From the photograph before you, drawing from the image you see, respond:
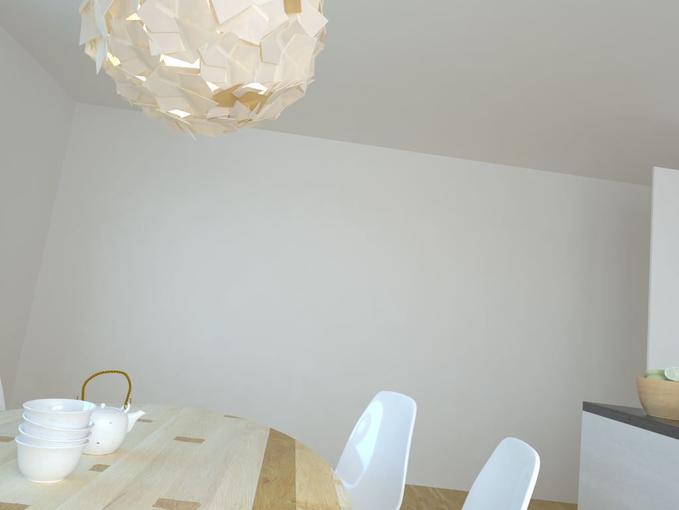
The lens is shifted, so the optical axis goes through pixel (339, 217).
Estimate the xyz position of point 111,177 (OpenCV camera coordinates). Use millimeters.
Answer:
(-1887, -333, 4863)

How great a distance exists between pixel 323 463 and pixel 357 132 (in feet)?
11.0

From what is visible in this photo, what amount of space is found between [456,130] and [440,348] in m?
1.78

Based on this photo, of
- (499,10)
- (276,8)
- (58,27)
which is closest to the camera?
(276,8)

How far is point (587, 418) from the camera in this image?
2.55 meters

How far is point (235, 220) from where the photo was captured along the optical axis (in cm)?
488

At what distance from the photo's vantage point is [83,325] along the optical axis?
4.64 metres

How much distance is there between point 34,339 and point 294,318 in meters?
2.04

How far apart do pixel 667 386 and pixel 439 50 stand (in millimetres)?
2001

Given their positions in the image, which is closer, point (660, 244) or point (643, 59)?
point (643, 59)

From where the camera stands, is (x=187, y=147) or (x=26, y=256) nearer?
(x=26, y=256)

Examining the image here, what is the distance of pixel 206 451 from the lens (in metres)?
1.73

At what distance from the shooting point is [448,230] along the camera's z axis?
16.4ft

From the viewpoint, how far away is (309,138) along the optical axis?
505cm

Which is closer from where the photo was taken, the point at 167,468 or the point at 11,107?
the point at 167,468

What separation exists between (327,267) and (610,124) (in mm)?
2375

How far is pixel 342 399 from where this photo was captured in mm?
4695

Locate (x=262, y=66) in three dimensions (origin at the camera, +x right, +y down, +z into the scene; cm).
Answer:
(-18, -36, 141)

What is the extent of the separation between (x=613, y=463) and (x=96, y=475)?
6.35 feet

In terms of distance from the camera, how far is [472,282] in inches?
194

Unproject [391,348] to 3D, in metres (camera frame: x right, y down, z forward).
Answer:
(0.43, 1.07, 4.79)

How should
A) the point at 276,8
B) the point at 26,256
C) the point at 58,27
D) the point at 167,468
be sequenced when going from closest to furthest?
the point at 276,8
the point at 167,468
the point at 58,27
the point at 26,256

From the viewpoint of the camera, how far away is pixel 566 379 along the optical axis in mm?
4859
